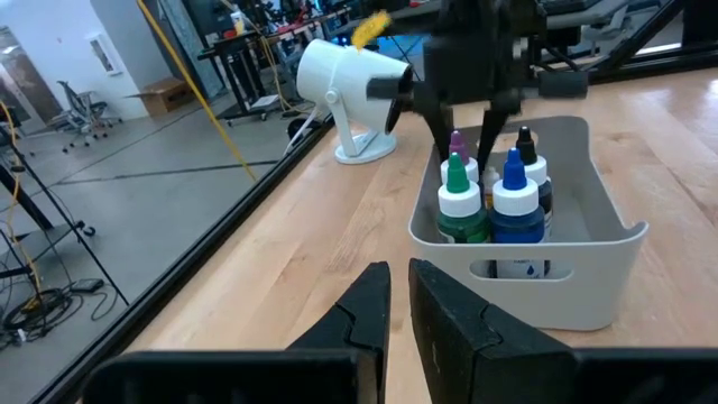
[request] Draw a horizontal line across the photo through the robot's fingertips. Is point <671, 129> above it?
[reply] yes
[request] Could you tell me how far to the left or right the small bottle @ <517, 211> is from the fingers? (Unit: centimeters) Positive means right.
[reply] +8.9
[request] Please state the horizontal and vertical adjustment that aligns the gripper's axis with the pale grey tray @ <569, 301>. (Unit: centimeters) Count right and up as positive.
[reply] [+12.2, -8.1]
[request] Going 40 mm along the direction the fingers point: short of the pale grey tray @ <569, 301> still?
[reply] yes
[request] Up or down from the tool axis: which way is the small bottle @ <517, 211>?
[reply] down
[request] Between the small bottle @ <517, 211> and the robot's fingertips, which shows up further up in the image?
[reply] the small bottle @ <517, 211>
